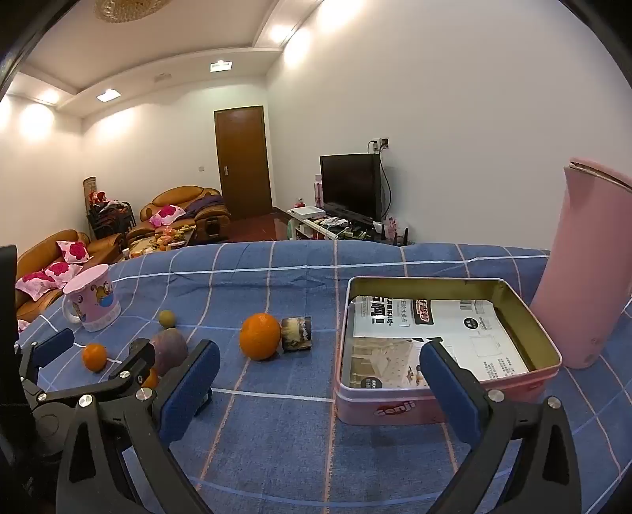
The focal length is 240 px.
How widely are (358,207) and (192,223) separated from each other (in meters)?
2.190

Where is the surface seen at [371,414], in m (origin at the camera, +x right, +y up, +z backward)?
(0.038, -0.102, -0.150)

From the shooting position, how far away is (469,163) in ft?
3.064

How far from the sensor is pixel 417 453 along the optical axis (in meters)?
0.129

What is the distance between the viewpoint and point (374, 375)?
20.2 centimetres

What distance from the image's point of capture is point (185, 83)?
280.2 centimetres

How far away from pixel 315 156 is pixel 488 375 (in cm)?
266.5

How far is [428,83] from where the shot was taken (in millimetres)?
934

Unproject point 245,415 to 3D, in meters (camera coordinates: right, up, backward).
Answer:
(-0.061, -0.119, -0.170)

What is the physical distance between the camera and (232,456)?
13.4 cm

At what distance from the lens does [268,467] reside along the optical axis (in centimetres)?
12.8

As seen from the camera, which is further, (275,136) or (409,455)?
(275,136)

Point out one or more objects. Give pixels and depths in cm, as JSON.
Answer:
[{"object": "tin box", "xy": [421, 407], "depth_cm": 14.1}]

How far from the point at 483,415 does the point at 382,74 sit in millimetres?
1841

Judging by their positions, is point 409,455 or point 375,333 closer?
point 409,455

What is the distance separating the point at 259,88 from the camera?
3.416m

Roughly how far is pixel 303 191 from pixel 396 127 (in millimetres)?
1817

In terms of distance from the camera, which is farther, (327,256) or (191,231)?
(191,231)
